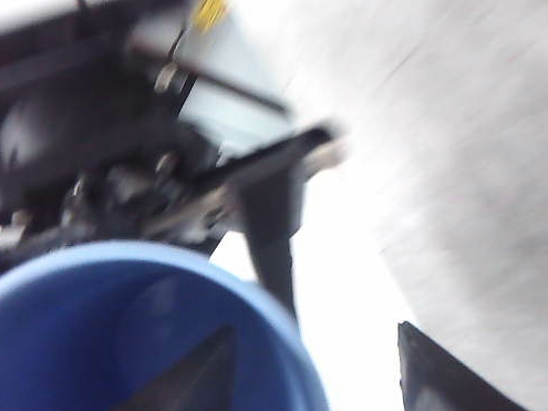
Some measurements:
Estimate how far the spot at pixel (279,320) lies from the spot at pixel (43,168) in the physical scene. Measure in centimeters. 10.6cm.
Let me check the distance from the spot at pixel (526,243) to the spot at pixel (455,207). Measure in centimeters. 5.0cm.
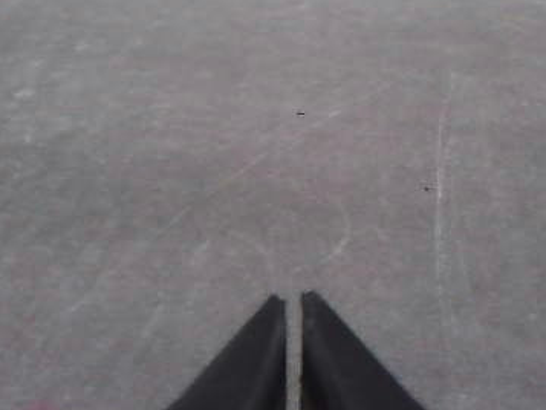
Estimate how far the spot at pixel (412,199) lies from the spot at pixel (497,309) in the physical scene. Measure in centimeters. 8.6cm.
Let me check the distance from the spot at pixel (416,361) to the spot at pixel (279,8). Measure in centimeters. 42.0cm.
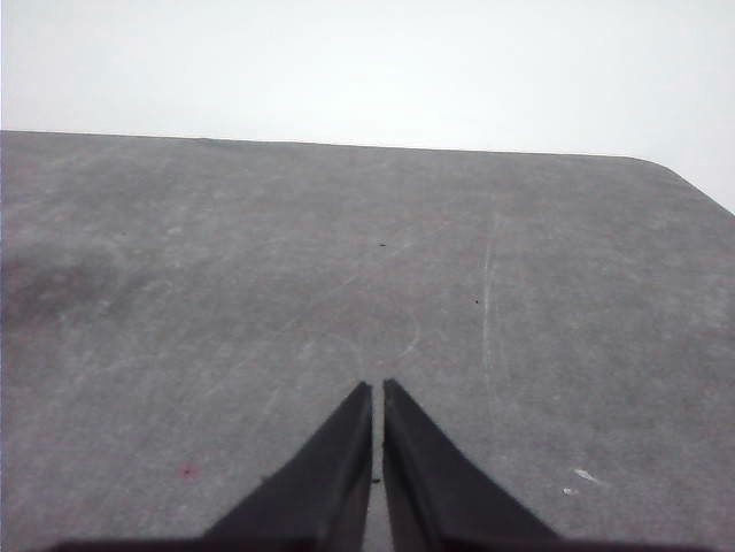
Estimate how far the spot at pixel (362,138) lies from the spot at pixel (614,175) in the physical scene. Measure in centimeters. 32.3cm.
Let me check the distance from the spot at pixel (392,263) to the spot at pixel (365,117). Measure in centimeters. 32.3cm.
